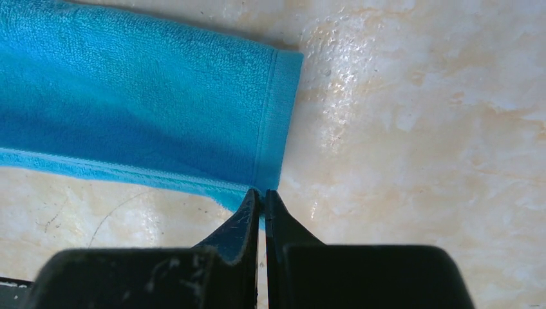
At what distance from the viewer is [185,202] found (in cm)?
22.4

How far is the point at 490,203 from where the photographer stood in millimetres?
204

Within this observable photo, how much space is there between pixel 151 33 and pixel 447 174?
20.9 centimetres

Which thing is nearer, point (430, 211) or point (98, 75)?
point (98, 75)

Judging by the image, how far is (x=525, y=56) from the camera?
15.3cm

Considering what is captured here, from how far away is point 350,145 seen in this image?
0.617 feet

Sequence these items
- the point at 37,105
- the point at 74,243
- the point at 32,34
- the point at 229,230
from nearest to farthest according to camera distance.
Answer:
the point at 229,230 → the point at 32,34 → the point at 37,105 → the point at 74,243

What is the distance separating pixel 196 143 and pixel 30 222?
7.68 inches

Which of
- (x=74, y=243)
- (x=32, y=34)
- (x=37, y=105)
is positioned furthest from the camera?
(x=74, y=243)

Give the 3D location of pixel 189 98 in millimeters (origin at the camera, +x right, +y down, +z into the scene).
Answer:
(-50, -35, 167)

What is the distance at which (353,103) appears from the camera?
17.4 centimetres

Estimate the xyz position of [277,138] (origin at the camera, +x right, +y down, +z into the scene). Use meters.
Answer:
(0.003, -0.011, 0.174)

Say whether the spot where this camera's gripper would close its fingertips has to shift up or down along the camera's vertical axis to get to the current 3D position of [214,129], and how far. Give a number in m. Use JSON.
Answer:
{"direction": "up", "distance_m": 0.038}

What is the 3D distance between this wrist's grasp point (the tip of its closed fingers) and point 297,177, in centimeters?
6.0

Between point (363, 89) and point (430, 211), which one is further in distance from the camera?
point (430, 211)

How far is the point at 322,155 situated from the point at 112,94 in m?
0.141

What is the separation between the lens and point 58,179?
22.2 centimetres

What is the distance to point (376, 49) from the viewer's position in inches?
6.18

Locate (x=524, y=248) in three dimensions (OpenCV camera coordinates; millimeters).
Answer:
(204, 75, 224)

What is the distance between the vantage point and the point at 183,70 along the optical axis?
0.157m

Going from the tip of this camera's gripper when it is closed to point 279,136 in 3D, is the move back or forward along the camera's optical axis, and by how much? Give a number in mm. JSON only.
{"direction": "forward", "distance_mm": 24}

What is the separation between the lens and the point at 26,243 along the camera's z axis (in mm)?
265

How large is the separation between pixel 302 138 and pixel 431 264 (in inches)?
6.22

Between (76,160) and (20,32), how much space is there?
8.0 centimetres

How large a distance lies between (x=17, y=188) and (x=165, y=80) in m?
0.180

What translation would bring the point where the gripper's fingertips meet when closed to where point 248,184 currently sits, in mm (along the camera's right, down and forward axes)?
(-13, -2, 39)

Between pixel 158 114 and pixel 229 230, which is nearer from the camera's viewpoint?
pixel 229 230
